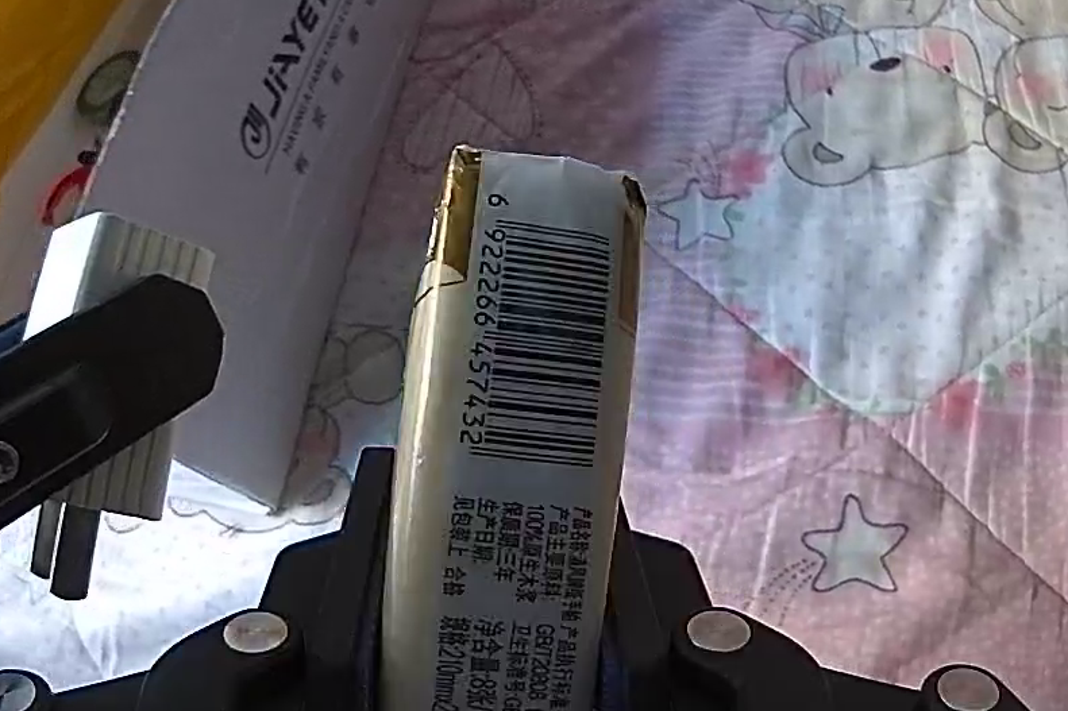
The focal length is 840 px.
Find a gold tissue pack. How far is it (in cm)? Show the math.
Location: (521, 429)
Endpoints: (393, 489), (618, 512)
Size in the image = √((618 − 393)² + (512 − 489)²) = 226 px
True size ≈ 2.4 cm
Distance from the camera = focal length × true size ÷ size in the image = 840 × 2.4 ÷ 226 = 8.9 cm
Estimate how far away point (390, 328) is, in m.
0.292
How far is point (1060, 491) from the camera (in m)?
0.185
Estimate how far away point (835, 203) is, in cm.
25.8
